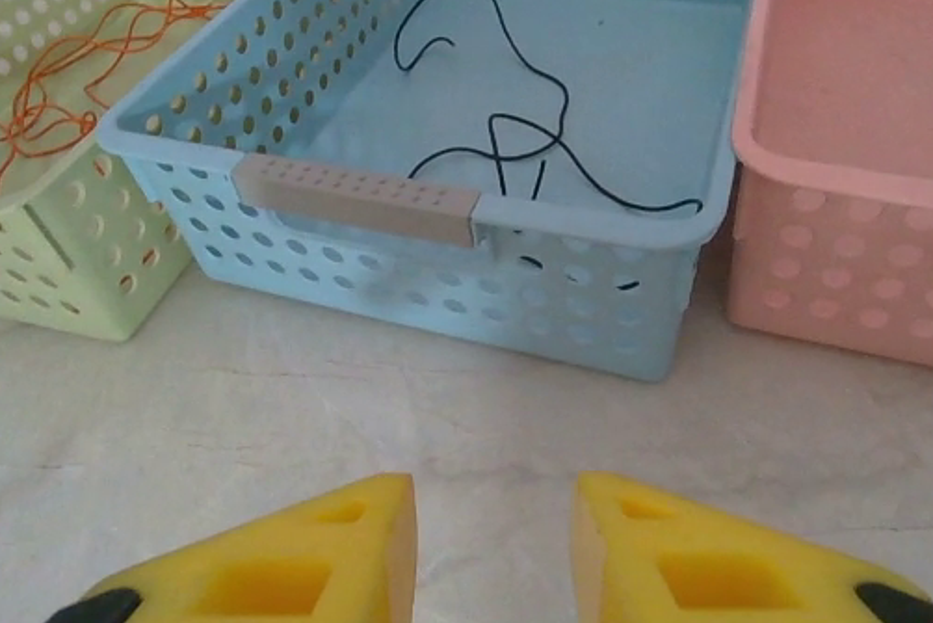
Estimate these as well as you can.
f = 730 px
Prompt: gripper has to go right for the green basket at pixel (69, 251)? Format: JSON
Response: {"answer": false}

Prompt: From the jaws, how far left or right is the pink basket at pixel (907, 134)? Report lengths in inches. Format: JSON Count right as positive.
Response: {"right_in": 7.4}

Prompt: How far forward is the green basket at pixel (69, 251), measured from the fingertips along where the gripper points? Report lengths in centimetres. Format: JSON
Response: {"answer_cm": 15.4}

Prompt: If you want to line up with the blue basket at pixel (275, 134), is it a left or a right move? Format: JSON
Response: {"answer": "left"}

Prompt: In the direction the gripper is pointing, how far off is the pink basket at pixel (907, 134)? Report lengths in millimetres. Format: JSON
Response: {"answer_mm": 243}

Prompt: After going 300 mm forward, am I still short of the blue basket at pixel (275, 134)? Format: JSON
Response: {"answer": false}

